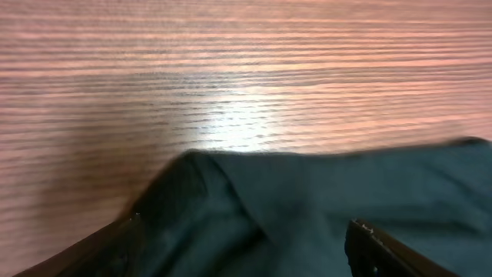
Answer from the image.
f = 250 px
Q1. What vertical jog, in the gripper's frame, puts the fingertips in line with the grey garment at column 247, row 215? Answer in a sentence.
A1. Move 25 millimeters down.

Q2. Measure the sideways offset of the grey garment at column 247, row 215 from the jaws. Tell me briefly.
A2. 1 millimeter to the right, more or less.

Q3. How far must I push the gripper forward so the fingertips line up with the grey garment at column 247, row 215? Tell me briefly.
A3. 33 millimeters along the approach axis.

